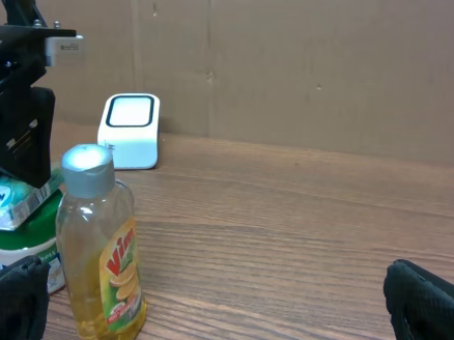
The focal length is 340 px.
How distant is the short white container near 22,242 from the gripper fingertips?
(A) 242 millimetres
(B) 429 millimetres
(A) 242 millimetres
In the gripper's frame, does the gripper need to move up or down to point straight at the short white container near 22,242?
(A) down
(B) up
(A) down
